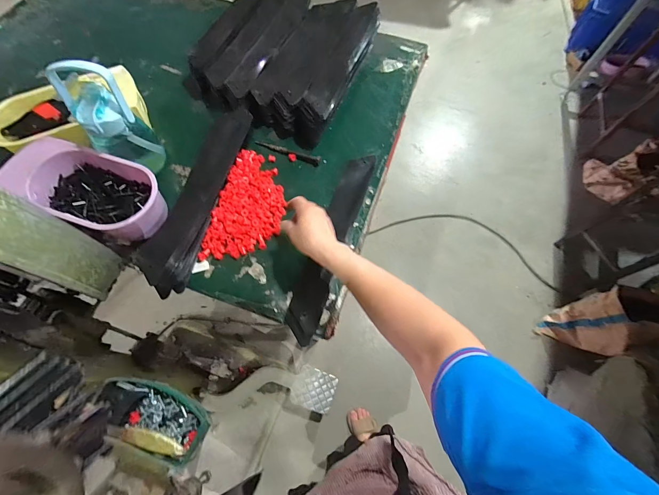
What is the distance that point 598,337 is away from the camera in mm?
1159

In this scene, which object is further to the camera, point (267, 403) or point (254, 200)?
point (267, 403)

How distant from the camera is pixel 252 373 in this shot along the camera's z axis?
118.9 centimetres

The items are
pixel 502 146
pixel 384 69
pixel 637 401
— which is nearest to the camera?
pixel 384 69

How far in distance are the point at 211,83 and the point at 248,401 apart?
104.0cm

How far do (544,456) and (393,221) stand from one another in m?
1.41

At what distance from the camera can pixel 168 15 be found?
94.3 cm

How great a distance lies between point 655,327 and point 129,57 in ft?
5.87

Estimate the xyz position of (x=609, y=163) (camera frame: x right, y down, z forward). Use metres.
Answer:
(1.335, -0.401, 1.470)

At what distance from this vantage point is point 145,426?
48.2cm

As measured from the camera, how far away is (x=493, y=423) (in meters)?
0.23

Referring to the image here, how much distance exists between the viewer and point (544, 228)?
57.42 inches

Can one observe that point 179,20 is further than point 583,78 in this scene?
No

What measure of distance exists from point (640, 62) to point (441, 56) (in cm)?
97.0

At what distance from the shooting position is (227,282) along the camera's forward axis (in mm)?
585

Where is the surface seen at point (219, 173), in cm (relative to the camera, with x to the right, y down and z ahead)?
(-23.1, -15.7, 65.0)

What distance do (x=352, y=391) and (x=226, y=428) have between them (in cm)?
48.0

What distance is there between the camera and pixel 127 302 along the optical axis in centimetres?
130.4

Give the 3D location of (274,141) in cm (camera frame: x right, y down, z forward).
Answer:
(-13.0, -25.1, 73.1)

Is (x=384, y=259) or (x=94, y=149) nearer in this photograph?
(x=94, y=149)

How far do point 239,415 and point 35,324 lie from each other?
77.8 centimetres

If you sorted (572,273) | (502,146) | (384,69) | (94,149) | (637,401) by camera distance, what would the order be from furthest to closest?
(502,146)
(572,273)
(637,401)
(384,69)
(94,149)

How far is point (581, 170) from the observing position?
65.01 inches
